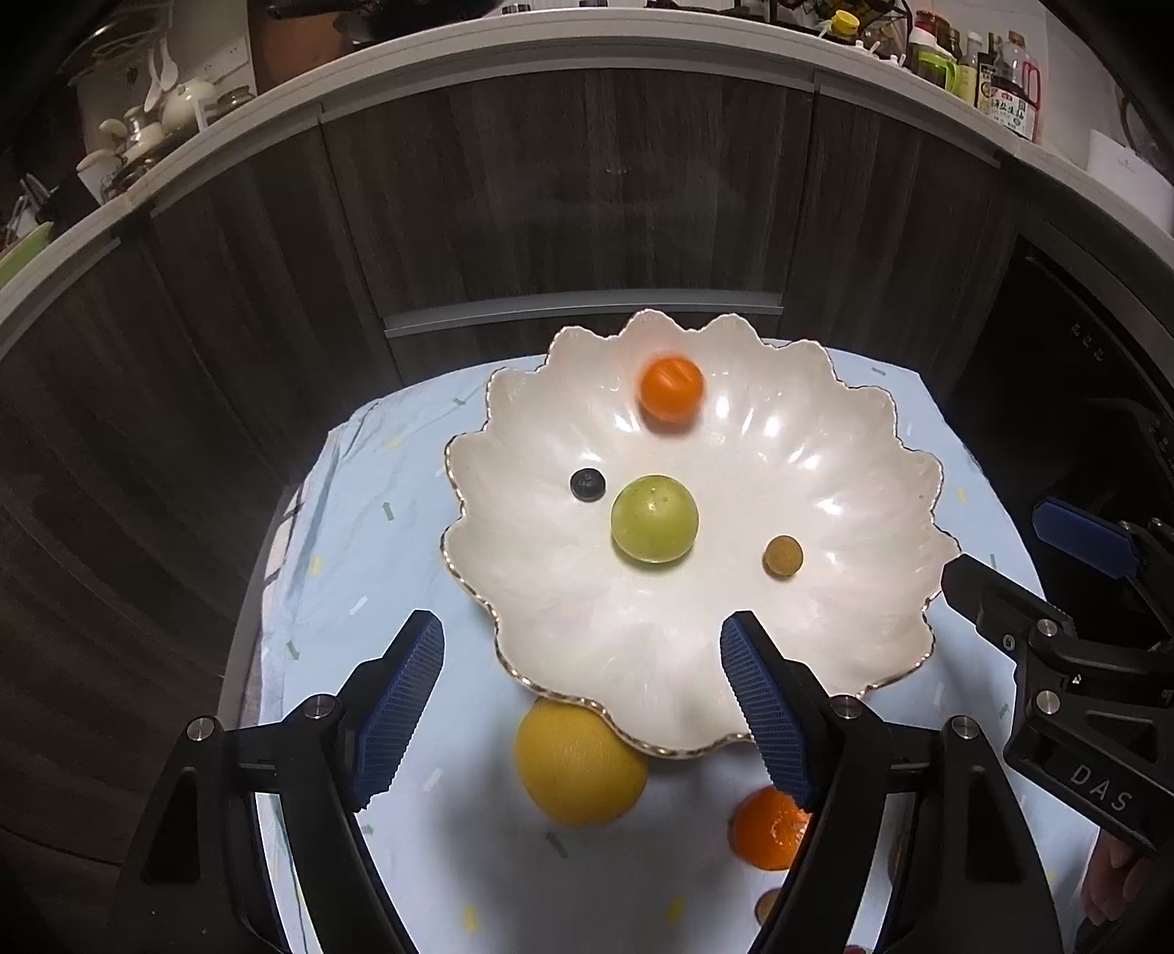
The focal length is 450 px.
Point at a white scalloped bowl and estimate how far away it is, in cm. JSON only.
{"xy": [881, 588], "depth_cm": 21.0}
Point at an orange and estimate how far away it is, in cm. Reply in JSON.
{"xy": [672, 387], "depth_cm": 28.1}
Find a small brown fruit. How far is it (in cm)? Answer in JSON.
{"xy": [784, 555], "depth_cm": 23.2}
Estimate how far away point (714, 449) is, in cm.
30.6
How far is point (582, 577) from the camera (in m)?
0.25
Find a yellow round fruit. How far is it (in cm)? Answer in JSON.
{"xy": [580, 764], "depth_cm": 15.3}
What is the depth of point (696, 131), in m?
0.38
